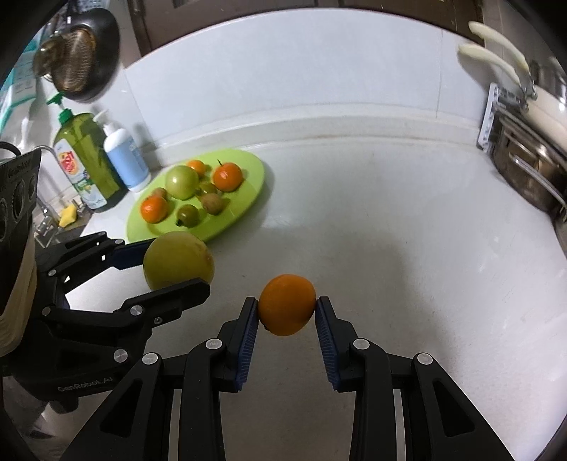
In a depth image where larger numbers mean farther from the camera, which would have the larger value, the green tomato at pixel 181,179 or the small orange at pixel 286,304?
A. the small orange
B. the green tomato
Answer: B. the green tomato
A horizontal scan of the image sees the small orange at pixel 286,304 before the green tomato at pixel 181,179. At which edge, left or right, does the scan finish?
A. left
B. right
Answer: A. left
The green tomato at pixel 181,179 would end up on which side, left or right, if the picture were turned through 360°?
A. right
B. left
Answer: B. left
If you slide a sheet of paper up over the printed photo from its bottom edge, which of the green tomato at pixel 181,179 or the small orange at pixel 286,304 gets hidden first?
A. the small orange
B. the green tomato
Answer: A. the small orange
If the photo is revealed on screen with a downward wipe, which of the green tomato at pixel 181,179 or the small orange at pixel 286,304 shows up first?
A. the small orange
B. the green tomato
Answer: B. the green tomato
Under the convention that brightness falls off with distance from the lens in a depth image, which object shows up more brightly, the small orange at pixel 286,304 or the green tomato at pixel 181,179?
A. the small orange
B. the green tomato
Answer: A. the small orange
